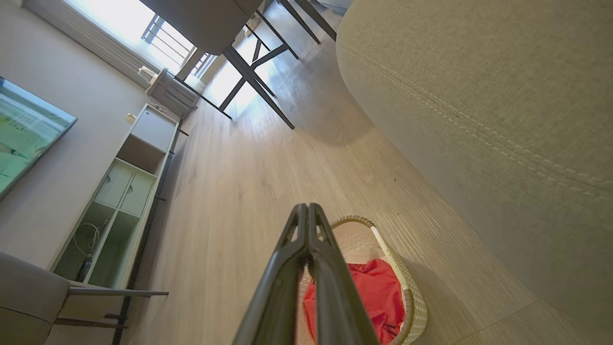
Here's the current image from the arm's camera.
The point at x=531, y=184 appears at a camera distance of 174 millimetres.
The point at x=113, y=113 appears at a camera distance of 2620 millimetres.
The point at x=306, y=133 appears at a camera distance of 1009 millimetres.
The point at x=323, y=54 appears at a camera distance of 1242 millimetres.
The point at x=487, y=28 appears at a camera distance of 197 millimetres.
